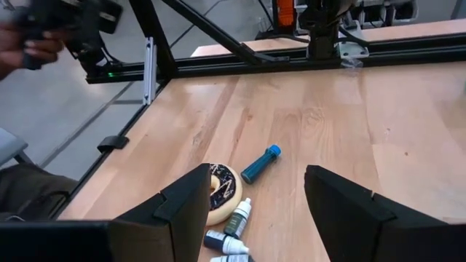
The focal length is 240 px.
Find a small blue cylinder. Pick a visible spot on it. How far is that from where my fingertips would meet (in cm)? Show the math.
Where the fingertips would meet: pixel (256, 172), depth ≈ 10.9 cm
Small blue cylinder: pixel (250, 175), depth ≈ 29.8 cm
Ahead = object depth − fingertip depth = 29.8 − 10.9 = 18.9 cm
Right of the fingertips ≈ 1.0 cm
Down from the fingertips ≈ 3.6 cm
Distance = √(ahead² + right² + down²) = √(18.9² + 1.0² + 3.6²) = 19.3 cm
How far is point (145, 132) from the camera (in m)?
0.446
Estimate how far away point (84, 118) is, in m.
2.198
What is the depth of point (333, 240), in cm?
8.0
